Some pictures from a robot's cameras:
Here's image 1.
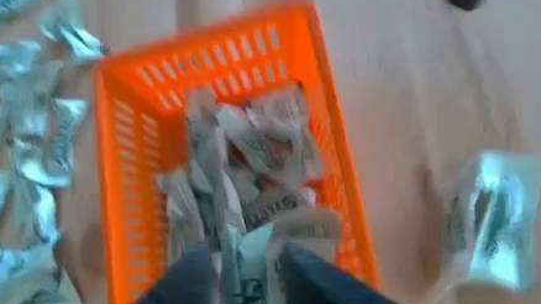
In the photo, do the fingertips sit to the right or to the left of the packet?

Right

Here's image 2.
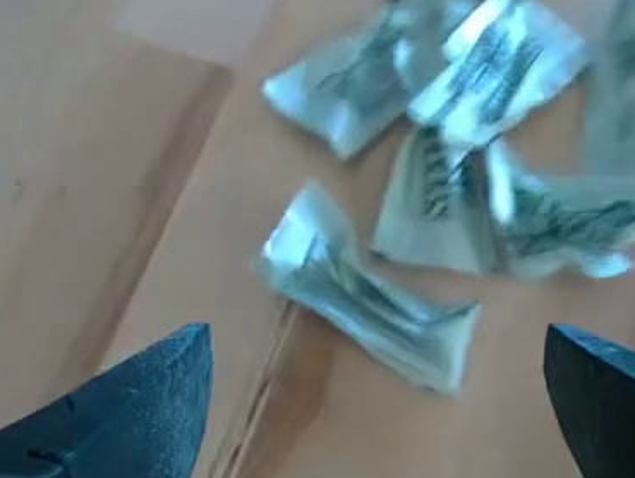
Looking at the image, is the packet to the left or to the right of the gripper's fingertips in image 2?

Right

